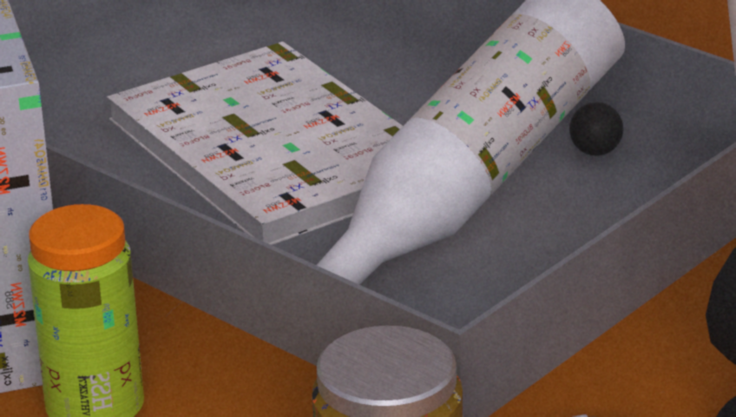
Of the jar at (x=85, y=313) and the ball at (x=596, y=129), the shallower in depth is the jar.
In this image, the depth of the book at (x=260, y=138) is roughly 5.8ft.
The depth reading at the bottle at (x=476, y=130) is 5.3ft.
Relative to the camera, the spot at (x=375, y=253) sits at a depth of 5.2ft.
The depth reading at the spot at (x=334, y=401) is 4.4ft.
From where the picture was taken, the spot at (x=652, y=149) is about 5.8ft away.
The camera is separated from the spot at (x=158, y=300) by 5.3ft.
